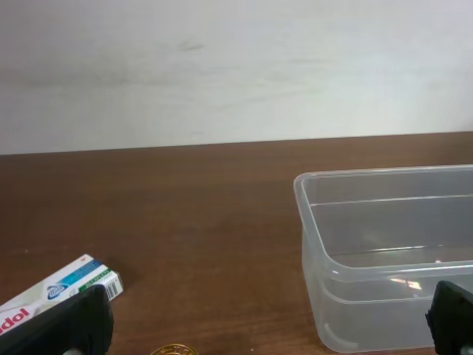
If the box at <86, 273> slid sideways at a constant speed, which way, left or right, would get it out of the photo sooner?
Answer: left
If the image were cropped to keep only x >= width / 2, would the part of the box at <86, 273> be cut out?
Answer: yes
